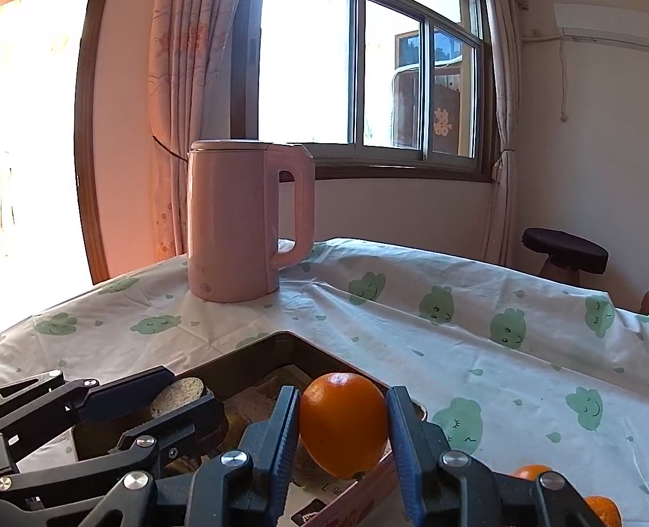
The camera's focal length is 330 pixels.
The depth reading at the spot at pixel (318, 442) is 101 mm.
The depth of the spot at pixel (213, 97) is 934 mm.
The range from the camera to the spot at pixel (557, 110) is 1766 mm.
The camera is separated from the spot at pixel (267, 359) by 274 mm.
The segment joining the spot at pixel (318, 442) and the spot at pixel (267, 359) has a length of 180 mm.
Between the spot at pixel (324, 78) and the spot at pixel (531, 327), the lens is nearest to the spot at pixel (531, 327).
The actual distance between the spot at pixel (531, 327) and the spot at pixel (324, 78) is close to 1374 mm.
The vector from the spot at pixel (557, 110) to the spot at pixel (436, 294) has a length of 2379 mm.
